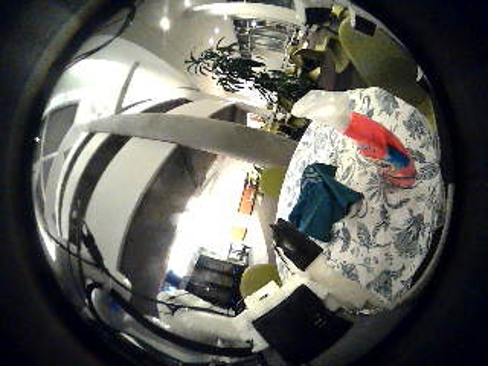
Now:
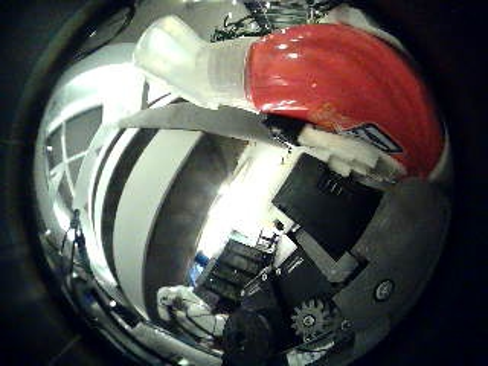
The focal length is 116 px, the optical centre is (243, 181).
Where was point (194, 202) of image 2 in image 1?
[164, 215]
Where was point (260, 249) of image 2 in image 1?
[232, 262]
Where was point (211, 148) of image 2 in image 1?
[182, 160]
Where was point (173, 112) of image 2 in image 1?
[148, 121]
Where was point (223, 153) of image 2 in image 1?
[193, 166]
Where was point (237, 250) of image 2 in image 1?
[209, 266]
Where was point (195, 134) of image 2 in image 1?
[170, 146]
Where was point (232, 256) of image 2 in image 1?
[205, 272]
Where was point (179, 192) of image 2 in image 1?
[150, 204]
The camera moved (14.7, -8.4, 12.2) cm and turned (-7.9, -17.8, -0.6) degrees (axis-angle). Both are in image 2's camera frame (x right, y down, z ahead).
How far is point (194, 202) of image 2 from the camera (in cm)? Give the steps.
Same point in image 1: (164, 215)
Lens distortion: too large to triangulate
Estimated depth: about 230.1 cm
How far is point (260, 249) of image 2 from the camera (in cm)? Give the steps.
Same point in image 1: (232, 262)
Lens distortion: too large to triangulate
Estimated depth: about 358.4 cm
